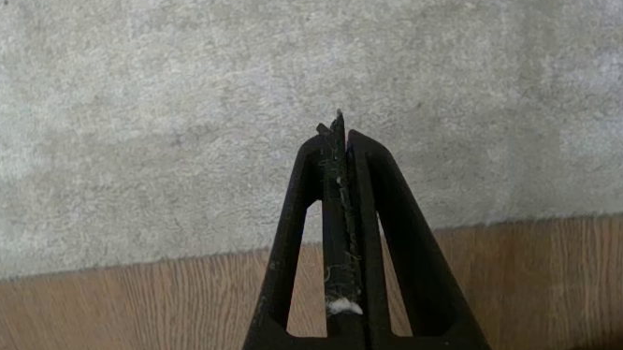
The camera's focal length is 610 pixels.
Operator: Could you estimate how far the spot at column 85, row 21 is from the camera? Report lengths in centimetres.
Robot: approximately 44 cm
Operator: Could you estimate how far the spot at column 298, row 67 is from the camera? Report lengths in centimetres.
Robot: approximately 46 cm
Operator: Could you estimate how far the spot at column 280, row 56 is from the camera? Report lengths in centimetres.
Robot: approximately 45 cm
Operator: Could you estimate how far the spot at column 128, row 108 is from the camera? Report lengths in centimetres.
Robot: approximately 47 cm
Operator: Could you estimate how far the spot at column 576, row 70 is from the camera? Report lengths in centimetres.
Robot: approximately 46 cm
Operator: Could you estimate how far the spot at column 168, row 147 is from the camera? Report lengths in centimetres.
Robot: approximately 48 cm
